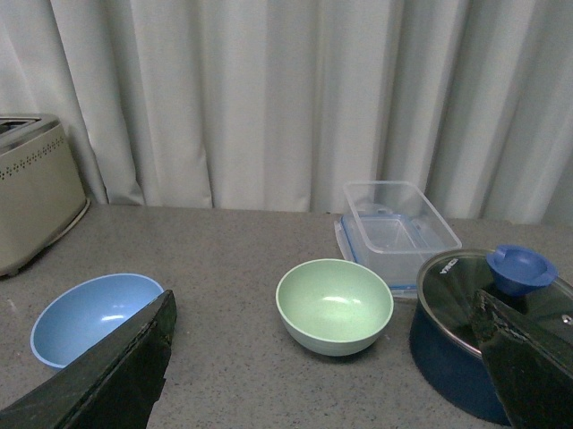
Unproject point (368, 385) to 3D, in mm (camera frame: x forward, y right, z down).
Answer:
(380, 87, 179)

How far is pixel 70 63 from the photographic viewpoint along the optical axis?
1.815 feet

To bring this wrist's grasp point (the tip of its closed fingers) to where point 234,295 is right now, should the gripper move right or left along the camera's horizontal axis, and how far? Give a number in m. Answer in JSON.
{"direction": "left", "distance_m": 0.082}

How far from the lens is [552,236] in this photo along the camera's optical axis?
645 millimetres

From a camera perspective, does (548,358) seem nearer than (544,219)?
Yes

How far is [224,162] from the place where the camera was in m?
0.66

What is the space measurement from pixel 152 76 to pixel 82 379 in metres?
0.59

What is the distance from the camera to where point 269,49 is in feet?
1.80

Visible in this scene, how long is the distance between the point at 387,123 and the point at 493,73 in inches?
7.10

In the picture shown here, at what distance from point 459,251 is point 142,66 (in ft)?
1.75

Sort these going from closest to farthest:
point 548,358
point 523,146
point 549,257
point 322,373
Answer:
point 548,358, point 322,373, point 549,257, point 523,146

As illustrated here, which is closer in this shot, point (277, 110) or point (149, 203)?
point (277, 110)

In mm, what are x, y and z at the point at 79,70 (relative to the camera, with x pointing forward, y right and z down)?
(555, -326, -234)

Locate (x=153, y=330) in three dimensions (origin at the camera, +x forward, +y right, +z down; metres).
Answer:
(0.085, -0.032, 0.027)

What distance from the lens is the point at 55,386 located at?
66 mm

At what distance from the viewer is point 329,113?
62.2 centimetres

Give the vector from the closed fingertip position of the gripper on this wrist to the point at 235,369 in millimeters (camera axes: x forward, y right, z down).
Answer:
(297, -66, 146)

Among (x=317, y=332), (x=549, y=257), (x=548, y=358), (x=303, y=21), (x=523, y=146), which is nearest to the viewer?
(x=548, y=358)

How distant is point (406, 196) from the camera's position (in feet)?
2.21

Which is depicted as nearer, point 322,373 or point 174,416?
point 174,416

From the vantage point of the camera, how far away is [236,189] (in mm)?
691

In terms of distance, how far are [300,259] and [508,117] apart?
433 millimetres

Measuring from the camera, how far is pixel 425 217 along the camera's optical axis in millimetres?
585

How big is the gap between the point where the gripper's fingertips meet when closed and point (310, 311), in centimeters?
37.4

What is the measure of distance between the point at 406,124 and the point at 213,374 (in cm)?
51.5

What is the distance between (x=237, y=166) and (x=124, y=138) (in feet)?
0.69

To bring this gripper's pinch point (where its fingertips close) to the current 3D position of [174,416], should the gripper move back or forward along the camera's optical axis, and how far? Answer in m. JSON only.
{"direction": "forward", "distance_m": 0.250}
